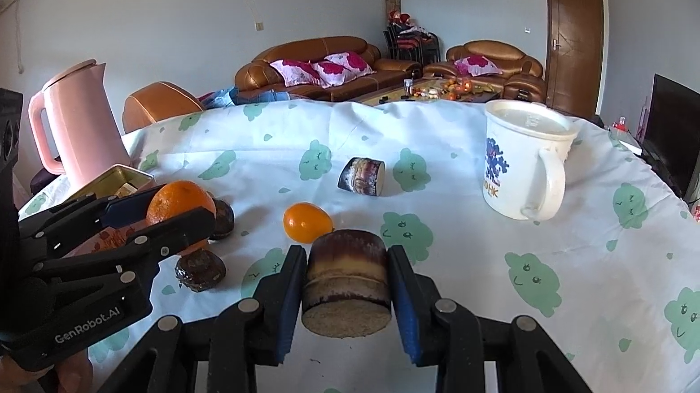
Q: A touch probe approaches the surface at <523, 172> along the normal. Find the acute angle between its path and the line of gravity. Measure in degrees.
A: 84
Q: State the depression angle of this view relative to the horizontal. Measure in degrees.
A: 35
